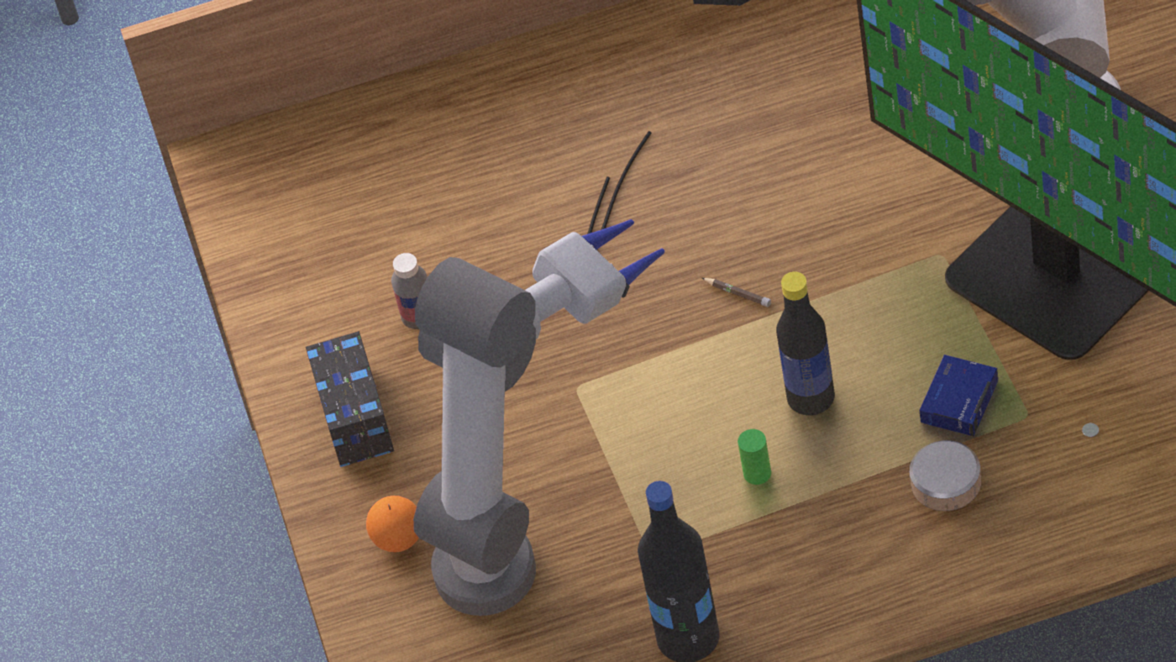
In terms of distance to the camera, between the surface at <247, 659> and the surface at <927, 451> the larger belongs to the surface at <247, 659>.
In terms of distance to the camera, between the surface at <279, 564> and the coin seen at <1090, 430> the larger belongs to the surface at <279, 564>.
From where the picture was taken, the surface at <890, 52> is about 518 centimeters away.
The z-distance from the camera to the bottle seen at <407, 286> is 531 centimeters.
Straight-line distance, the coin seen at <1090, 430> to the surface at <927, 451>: 20 centimeters.
